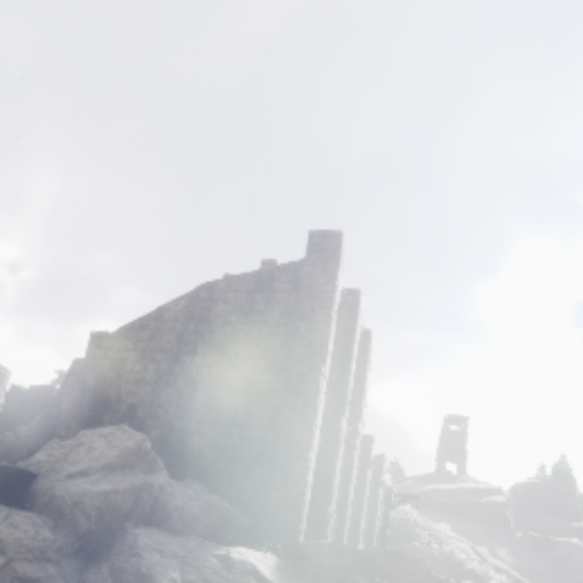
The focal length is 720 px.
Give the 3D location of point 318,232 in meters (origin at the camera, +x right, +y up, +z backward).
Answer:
(0.86, 2.10, -30.18)

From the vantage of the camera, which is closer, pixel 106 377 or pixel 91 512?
pixel 91 512

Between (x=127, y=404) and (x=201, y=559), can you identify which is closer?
(x=201, y=559)

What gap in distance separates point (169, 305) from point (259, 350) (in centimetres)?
466

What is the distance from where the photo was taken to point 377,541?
157 ft

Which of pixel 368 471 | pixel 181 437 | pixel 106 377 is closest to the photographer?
pixel 181 437

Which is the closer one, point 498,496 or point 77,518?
point 77,518

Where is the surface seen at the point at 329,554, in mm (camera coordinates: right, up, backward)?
(1096, -8047, -21523)

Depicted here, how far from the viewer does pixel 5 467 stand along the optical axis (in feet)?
69.7

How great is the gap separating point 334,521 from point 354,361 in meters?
7.40

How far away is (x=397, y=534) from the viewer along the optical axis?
48221mm

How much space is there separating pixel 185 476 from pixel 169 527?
21.7 ft

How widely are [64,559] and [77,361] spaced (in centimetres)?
1297

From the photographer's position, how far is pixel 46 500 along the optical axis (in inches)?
818

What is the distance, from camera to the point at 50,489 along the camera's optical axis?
21.1m

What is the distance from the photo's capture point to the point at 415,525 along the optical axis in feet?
161

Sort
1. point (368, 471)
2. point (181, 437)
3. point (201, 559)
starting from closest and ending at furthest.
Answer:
1. point (201, 559)
2. point (181, 437)
3. point (368, 471)

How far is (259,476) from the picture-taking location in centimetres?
2644

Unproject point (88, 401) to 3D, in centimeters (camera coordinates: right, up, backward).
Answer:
(-852, -474, -2898)

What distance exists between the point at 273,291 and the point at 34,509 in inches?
520

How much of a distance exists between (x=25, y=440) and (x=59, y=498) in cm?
986

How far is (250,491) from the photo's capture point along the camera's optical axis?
26220 mm

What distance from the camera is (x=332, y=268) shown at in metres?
29.4
